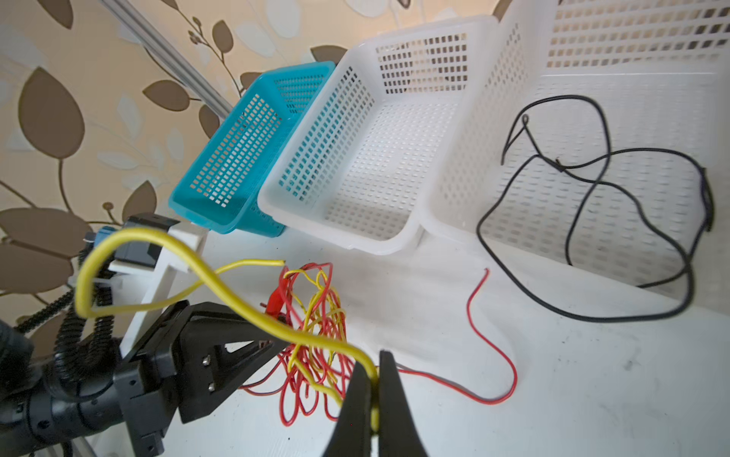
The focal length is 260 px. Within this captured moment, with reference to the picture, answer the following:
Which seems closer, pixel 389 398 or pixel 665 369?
pixel 389 398

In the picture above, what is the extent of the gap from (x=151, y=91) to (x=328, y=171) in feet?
1.727

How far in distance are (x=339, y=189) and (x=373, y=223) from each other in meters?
0.107

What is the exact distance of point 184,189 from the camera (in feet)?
1.705

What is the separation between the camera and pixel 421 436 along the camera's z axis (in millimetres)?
258

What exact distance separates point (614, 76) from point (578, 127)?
8.5 centimetres

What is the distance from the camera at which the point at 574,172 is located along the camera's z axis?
30.2cm

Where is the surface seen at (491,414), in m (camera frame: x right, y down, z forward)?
(0.111, 0.172, 0.243)

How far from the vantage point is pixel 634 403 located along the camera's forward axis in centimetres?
20.9

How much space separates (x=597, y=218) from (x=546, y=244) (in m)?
0.056

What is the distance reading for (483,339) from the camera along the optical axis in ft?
0.893

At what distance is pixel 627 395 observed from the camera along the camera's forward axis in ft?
0.698

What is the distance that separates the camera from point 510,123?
14.03 inches

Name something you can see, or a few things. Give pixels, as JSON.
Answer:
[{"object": "black cable", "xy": [592, 178]}, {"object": "yellow cable", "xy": [189, 253]}]

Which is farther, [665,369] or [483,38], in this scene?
[483,38]

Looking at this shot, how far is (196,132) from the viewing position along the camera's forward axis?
707 mm

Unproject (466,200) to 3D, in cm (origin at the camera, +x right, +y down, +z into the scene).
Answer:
(10.9, -2.4, 30.4)
